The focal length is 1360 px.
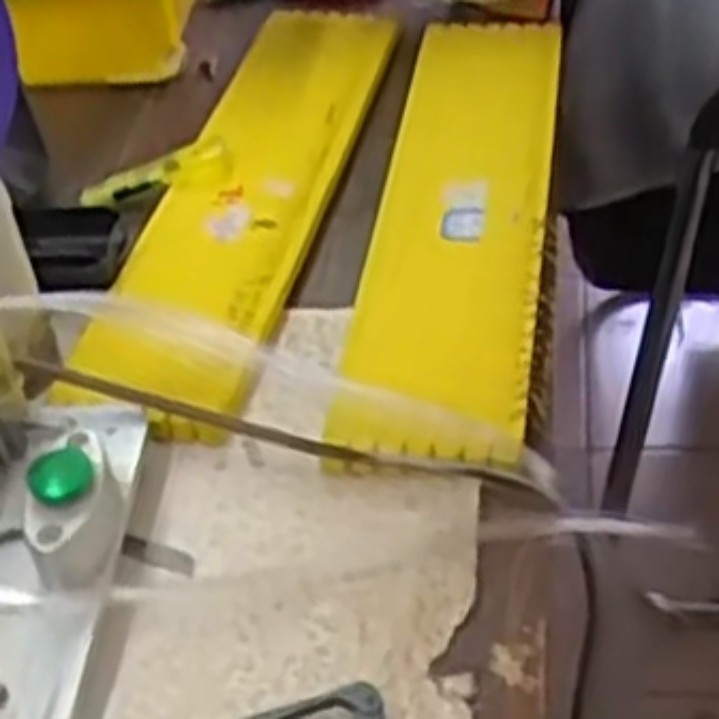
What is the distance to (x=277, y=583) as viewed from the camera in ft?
1.684

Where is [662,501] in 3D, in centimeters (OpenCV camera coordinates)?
(30.8, 14.4, 137.4)

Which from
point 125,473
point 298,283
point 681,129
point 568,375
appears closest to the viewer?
point 125,473

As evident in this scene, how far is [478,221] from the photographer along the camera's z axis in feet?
2.099

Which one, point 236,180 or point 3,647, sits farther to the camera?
point 236,180

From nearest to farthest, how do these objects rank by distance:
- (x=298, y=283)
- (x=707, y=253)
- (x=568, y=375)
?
(x=298, y=283)
(x=707, y=253)
(x=568, y=375)

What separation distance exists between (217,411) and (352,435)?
5.6 centimetres

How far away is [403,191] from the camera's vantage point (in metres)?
0.649

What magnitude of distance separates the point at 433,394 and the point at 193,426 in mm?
99

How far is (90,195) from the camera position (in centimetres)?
68.2

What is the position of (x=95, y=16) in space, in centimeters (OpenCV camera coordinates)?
(-14.7, -19.2, 75.8)

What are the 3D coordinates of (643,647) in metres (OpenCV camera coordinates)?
(0.253, 0.257, 1.215)

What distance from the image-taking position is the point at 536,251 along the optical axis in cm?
62.2

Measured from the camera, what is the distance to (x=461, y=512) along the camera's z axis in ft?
1.726

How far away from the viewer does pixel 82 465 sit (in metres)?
0.497

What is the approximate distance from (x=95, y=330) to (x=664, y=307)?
1.836 feet

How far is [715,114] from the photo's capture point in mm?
906

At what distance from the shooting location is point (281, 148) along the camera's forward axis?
0.690 meters

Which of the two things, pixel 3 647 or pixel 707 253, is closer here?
pixel 3 647

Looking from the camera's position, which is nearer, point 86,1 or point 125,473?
point 125,473

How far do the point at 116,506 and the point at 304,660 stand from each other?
92mm

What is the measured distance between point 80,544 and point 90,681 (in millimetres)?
52

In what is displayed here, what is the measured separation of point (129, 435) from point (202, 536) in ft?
0.166
